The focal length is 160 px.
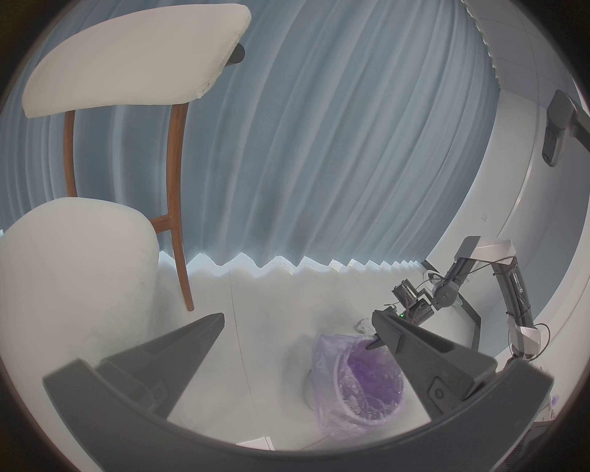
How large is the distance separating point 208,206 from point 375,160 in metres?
0.72

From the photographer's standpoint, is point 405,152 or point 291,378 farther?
point 405,152

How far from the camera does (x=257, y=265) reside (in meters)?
0.74

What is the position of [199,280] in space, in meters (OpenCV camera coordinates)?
(-0.418, 0.190, 0.625)

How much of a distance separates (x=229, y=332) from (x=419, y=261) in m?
1.99

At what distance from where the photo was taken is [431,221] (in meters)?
1.12

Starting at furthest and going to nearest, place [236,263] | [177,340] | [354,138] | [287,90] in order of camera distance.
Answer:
[236,263]
[354,138]
[287,90]
[177,340]

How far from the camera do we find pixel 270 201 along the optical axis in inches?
23.28

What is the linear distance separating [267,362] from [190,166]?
27.30 inches

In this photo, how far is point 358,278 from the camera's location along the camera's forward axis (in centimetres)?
106.7

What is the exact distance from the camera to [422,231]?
115.7 cm

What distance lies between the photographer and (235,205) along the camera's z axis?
0.54 m

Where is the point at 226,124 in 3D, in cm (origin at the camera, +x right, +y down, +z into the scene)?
(-20.5, -33.5, 39.3)

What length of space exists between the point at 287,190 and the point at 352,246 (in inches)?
23.03

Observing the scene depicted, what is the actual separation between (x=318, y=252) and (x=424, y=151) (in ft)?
2.74

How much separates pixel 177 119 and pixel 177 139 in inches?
1.34

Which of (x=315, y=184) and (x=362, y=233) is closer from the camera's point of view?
(x=315, y=184)

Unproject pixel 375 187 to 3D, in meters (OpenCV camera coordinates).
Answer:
(0.398, -0.245, 0.721)

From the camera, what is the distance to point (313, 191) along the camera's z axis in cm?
65.4

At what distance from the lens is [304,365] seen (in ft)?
1.59

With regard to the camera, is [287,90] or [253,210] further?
[253,210]

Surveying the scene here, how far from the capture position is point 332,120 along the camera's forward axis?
499mm

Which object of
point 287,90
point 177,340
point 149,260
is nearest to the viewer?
point 177,340
